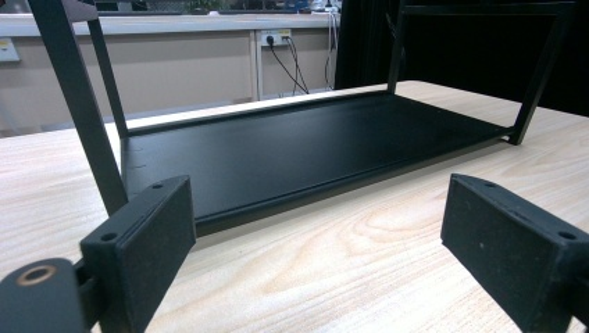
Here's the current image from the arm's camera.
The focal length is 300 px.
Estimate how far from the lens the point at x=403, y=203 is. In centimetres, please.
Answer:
Roughly 25.8 centimetres
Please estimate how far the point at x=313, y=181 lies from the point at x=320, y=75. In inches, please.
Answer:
Roughly 61.3 inches
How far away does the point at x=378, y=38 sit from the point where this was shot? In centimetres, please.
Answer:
Roughly 133.0 centimetres
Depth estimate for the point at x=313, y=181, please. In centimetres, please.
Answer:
Roughly 27.6 centimetres
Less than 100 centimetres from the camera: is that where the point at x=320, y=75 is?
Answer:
No
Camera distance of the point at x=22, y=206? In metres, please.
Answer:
Roughly 0.260 metres
